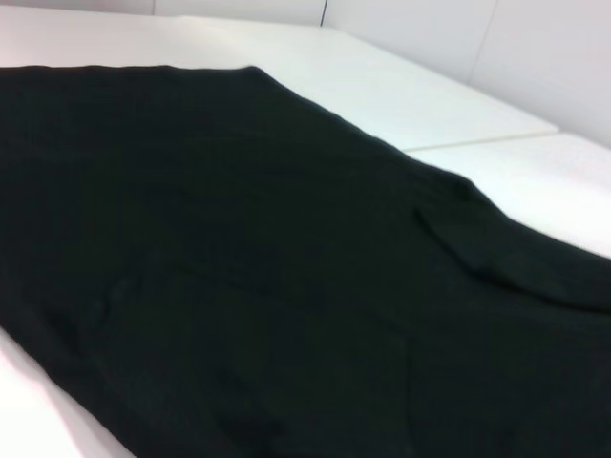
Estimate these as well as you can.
### What depth would a depth sensor at the camera report for the spot at (553,214), in m? Just the number.
0.628

### At what distance from the camera does the spot at (114,142) appear, in m? Just the number.
0.528

### The spot at (250,278) is less than 0.3 metres from camera, true? (yes/no)
no

### i need the depth for the spot at (302,146)
Give it in m. Just the number.
0.626

### Measure the spot at (250,278) to the spot at (93,345), straight line. Give it in m. Just the number.
0.116

### Find the depth of the spot at (93,345). Give it in m. Just the number.
0.306

### Is the spot at (269,150) farther from the camera than the spot at (16,237), or is it the other way around?
spot at (269,150)

